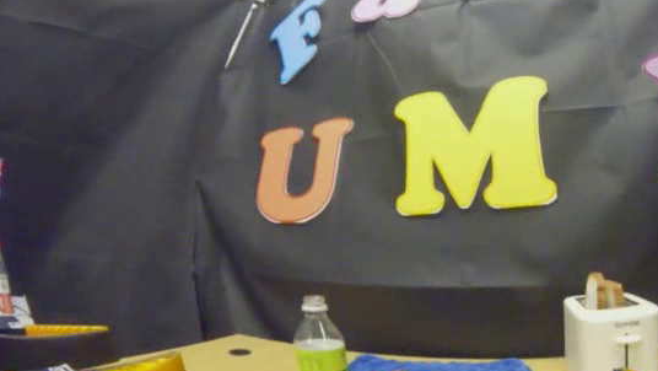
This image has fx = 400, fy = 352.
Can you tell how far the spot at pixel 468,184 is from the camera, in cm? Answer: 77 cm.
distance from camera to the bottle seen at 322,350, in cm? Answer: 40 cm.
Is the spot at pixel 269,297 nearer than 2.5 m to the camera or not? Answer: Yes.
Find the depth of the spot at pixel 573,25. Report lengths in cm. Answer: 69 cm.
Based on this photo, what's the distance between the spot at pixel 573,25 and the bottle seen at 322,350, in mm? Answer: 873 mm.
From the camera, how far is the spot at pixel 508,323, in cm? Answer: 65 cm.
